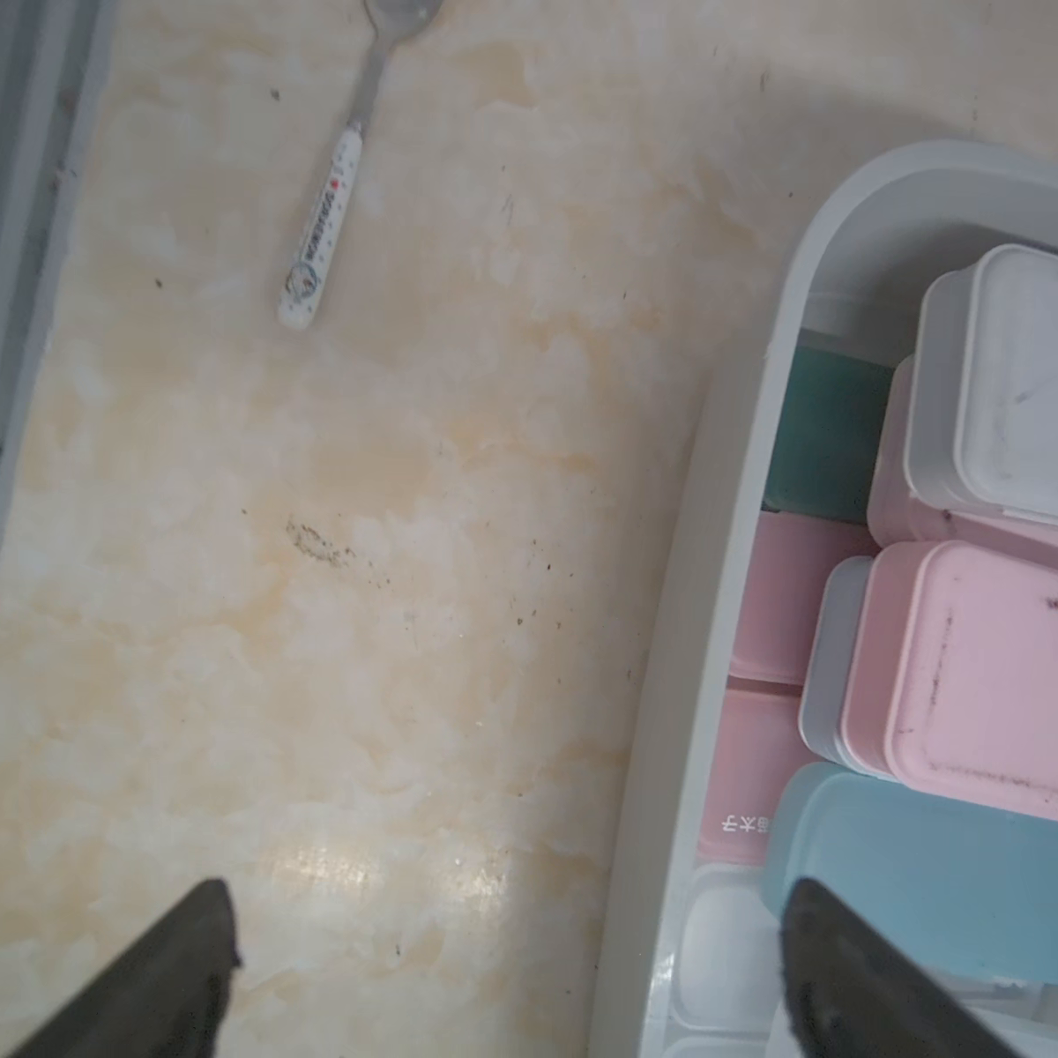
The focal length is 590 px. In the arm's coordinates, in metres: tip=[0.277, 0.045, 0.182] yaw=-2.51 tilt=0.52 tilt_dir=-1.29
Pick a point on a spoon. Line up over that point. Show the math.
Spoon: at (314, 258)
Going straight down, the gripper lands at: (416, 685)
Offset right in the picture ≈ -0.042 m
Offset up in the picture ≈ 0.170 m
Picture right, in the arm's axes = (cos(yaw), sin(yaw)) = (cos(-2.51), sin(-2.51)) = (-0.807, -0.590)
Picture up, in the arm's axes = (-sin(yaw), cos(yaw)) = (0.590, -0.807)
Move = offset right × picture right + offset up × picture up = -0.042 × (-0.807, -0.590) + 0.170 × (0.590, -0.807) = (0.134, -0.112) m
Target = tip + move = (0.277, 0.045) + (0.134, -0.112) = (0.411, -0.067) m
Length of the move = √(0.134² + (-0.112)²) = 0.175 m
Lined up already (within 0.02 m)? 0.175 ≥ 0.02, so no
